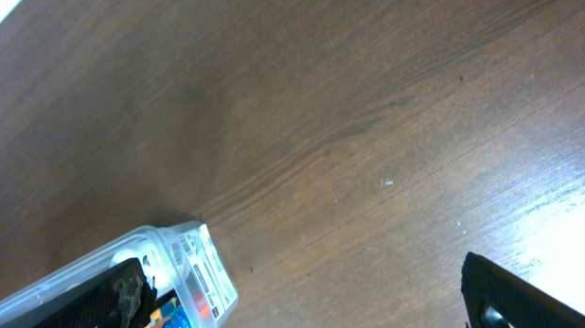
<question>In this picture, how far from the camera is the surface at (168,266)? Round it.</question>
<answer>0.27 m</answer>
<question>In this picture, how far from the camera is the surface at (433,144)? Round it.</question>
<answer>0.31 m</answer>
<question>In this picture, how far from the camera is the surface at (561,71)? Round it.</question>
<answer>0.28 m</answer>
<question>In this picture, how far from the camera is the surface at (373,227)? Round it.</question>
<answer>0.32 m</answer>
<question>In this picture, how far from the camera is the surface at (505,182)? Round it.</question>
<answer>0.29 m</answer>
